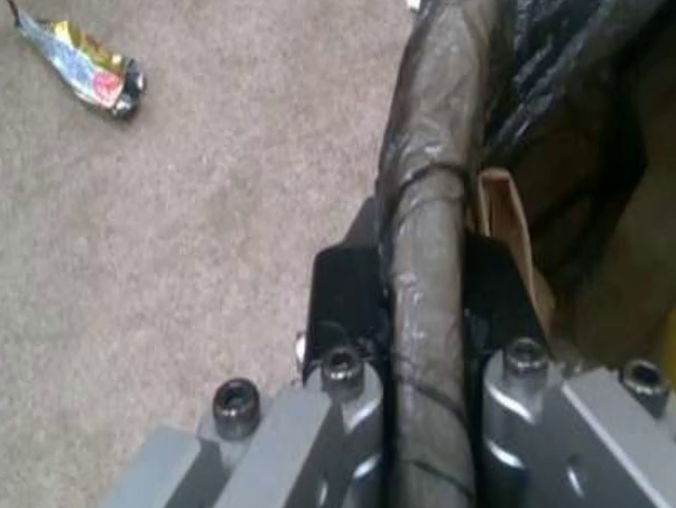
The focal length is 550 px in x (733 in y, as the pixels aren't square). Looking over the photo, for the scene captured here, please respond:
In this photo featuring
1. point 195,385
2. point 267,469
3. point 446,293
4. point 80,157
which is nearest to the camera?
point 267,469

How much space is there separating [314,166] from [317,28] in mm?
178

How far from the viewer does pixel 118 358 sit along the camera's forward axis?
1.642ft

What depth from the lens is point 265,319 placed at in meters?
0.51

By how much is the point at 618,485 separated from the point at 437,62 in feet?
0.25

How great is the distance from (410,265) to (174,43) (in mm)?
647

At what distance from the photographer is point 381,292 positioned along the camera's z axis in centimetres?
12.0

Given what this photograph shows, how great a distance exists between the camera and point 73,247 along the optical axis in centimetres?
55.4

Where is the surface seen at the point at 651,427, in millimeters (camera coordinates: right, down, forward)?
(45, 19, 79)

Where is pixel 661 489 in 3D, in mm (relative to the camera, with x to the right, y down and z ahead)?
(42, 23, 71)

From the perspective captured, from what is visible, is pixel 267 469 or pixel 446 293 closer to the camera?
pixel 267 469

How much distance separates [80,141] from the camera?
615mm

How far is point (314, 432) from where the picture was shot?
0.09m

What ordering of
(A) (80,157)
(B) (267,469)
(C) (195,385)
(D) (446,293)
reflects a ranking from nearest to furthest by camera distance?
(B) (267,469) < (D) (446,293) < (C) (195,385) < (A) (80,157)

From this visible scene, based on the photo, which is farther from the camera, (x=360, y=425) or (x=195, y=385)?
(x=195, y=385)

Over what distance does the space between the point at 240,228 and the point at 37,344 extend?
0.647 feet

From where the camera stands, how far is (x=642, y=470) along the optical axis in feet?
0.24

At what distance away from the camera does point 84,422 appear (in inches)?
18.72

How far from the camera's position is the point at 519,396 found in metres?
0.10

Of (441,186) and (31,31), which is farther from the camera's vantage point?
(31,31)

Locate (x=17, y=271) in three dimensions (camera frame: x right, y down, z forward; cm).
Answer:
(-30.8, 1.2, 54.4)

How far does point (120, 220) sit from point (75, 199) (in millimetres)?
57

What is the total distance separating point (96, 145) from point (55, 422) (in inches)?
9.44
